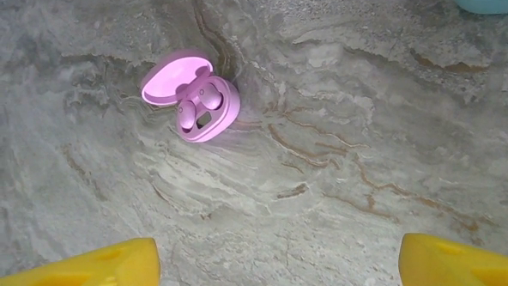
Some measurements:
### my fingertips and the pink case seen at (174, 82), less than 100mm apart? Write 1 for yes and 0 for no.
0

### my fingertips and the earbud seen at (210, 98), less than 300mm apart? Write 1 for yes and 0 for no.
1

